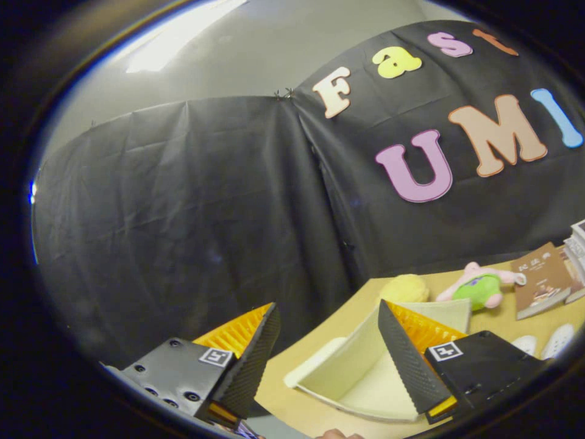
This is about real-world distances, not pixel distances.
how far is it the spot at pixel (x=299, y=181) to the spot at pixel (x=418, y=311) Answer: Looks like 0.965 metres.
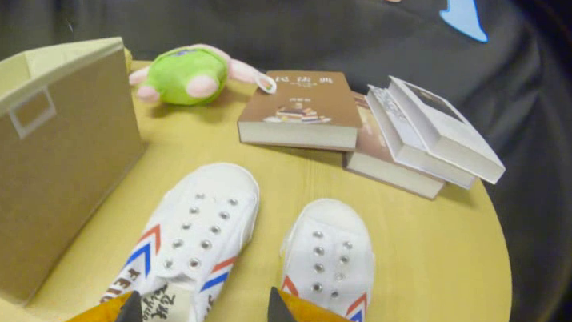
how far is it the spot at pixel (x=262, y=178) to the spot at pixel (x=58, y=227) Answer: Looks like 0.240 metres.
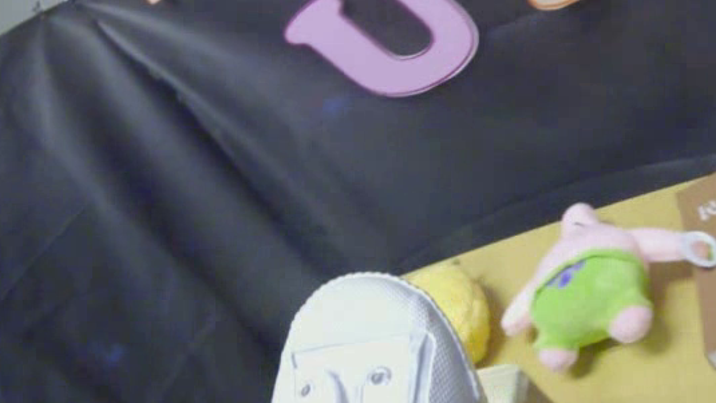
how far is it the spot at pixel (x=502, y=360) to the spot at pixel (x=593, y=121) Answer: Looks like 0.512 metres.
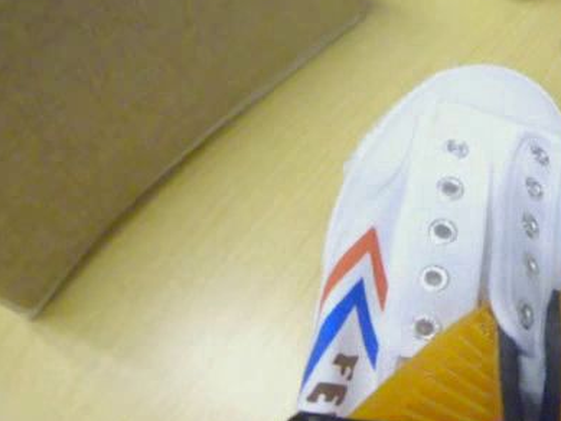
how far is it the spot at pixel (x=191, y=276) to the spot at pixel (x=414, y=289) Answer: Looks like 0.100 metres.
